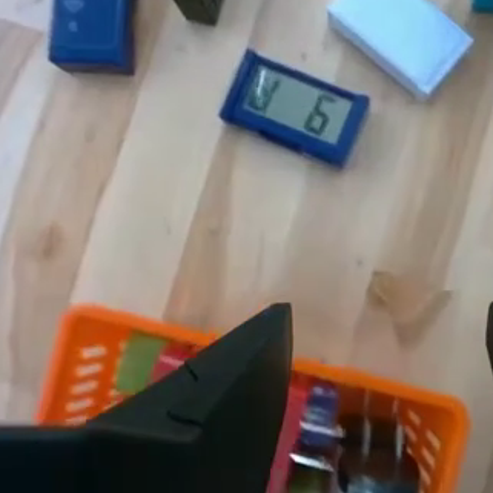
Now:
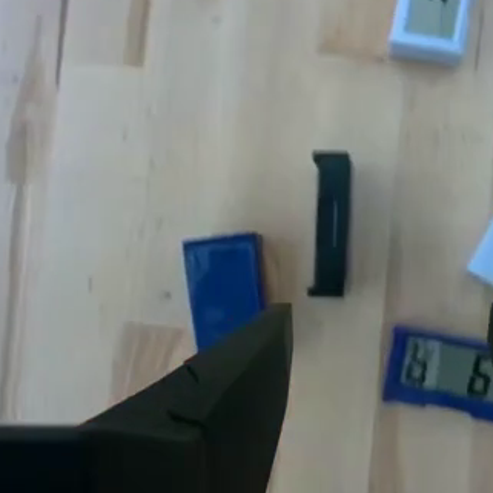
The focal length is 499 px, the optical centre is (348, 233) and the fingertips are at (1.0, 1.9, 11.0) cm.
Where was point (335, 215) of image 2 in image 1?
out of view
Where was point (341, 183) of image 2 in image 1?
out of view
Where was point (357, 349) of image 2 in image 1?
[211, 82]
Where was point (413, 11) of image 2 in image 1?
out of view
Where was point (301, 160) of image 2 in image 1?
out of view
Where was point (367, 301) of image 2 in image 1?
[234, 35]
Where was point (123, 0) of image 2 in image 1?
out of view
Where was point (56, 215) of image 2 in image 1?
out of view
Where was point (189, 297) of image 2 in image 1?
out of view
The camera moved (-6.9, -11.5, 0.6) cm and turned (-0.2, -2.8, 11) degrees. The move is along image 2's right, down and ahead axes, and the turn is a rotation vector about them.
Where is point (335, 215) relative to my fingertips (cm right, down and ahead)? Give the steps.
Match in image 1: out of view, so can't triangulate
Depth by eye: about 20.2 cm
Right of the camera = (x - centre x) * depth / focal length = (335 - 348) * 20.2 / 499 = -0.5 cm
Down from the camera = (y - centre y) * depth / focal length = (215 - 233) * 20.2 / 499 = -0.7 cm
Offset = (right, down, depth) - fingertips = (-0.5, -0.7, 20.2) - (1.0, 1.9, 11.0) = (-1.5, -2.6, 9.2) cm
Between the fingers? no
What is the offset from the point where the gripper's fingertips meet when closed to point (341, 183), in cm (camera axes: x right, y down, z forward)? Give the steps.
Match in image 1: out of view, so can't triangulate
Depth by eye: about 20.3 cm
Right of the camera = (x - centre x) * depth / focal length = (341 - 348) * 20.3 / 499 = -0.3 cm
Down from the camera = (y - centre y) * depth / focal length = (183 - 233) * 20.3 / 499 = -2.0 cm
Offset = (right, down, depth) - fingertips = (-0.3, -2.0, 20.3) - (1.0, 1.9, 11.0) = (-1.3, -3.9, 9.3) cm
Between the fingers? no
